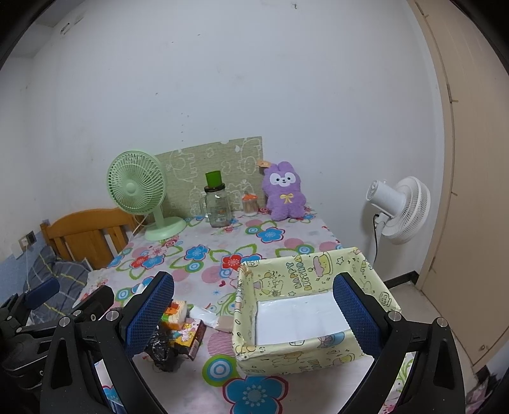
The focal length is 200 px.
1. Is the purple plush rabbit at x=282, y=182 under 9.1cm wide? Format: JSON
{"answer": false}
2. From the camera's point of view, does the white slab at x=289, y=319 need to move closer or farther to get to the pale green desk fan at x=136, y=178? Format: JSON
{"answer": "farther"}
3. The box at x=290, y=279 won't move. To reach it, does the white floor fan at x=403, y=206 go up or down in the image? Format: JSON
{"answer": "down"}
